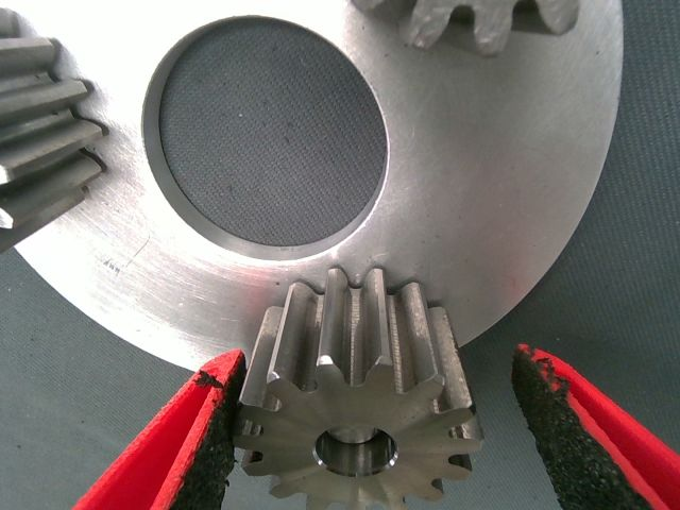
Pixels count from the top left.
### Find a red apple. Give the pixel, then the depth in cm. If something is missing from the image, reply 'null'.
null

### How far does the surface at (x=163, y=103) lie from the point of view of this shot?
8.6 centimeters

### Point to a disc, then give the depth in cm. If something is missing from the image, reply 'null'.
(x=478, y=191), 8.6 centimeters

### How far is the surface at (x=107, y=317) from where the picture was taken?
10.9 centimeters

